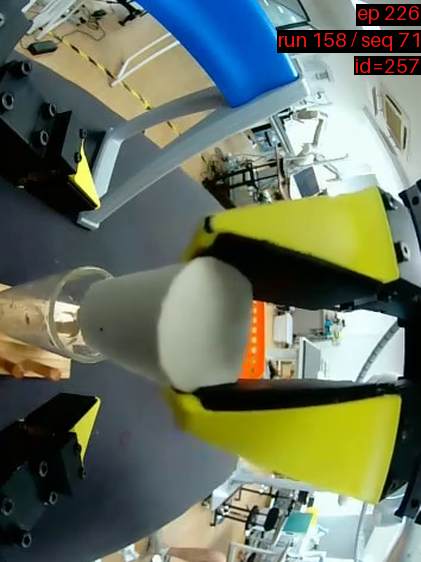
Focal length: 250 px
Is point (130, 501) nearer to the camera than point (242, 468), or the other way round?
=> Point (130, 501)
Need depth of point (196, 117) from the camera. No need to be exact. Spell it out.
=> Two hundred thirty-five centimetres
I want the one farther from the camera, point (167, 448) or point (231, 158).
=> Point (231, 158)
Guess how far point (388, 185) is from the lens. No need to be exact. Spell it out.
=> Three hundred ninety-eight centimetres
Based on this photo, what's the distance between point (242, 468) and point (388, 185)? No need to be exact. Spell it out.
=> Five hundred forty-six centimetres
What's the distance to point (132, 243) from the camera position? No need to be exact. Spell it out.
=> Thirty-four centimetres
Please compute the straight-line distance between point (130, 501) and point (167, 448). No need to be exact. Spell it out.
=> Eleven centimetres
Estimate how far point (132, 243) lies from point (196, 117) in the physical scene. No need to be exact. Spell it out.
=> Two hundred sixty-seven centimetres
